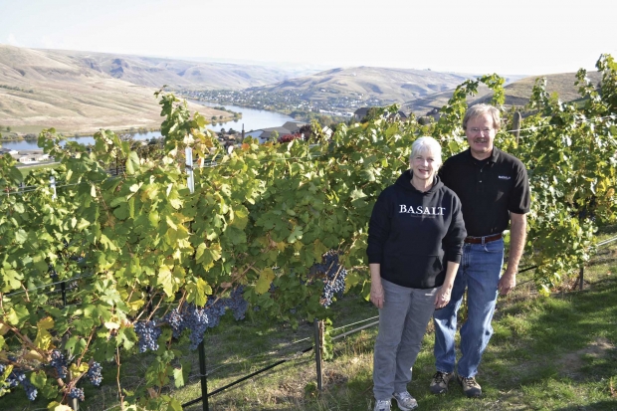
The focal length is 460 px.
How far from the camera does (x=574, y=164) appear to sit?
19.5 ft

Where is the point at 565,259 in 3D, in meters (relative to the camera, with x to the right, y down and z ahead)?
(3.04, 0.64, 5.42)

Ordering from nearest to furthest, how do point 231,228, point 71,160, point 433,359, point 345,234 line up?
point 71,160
point 231,228
point 345,234
point 433,359

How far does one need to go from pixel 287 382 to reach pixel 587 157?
4.69m

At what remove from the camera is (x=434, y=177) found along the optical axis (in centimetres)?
303

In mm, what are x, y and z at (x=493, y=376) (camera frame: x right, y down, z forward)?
(1605, 1488, 3984)

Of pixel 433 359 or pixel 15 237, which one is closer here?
pixel 15 237

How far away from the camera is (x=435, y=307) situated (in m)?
3.14

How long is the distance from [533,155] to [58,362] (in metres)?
5.36

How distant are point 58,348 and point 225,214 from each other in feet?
5.08

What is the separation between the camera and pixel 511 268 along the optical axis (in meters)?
3.36

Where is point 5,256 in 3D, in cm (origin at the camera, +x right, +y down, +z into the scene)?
(-176, 29, 266)

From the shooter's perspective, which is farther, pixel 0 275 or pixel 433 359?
pixel 433 359

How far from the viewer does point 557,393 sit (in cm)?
368

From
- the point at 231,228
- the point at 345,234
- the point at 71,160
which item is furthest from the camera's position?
the point at 345,234

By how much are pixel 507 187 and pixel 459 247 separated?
59 cm

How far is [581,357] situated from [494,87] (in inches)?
126

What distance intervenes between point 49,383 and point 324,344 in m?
2.32

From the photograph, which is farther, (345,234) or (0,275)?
(345,234)

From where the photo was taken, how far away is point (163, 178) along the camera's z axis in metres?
2.49

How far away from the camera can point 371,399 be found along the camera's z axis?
3691 mm

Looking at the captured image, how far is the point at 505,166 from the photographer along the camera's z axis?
317 cm

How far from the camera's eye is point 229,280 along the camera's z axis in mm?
3262
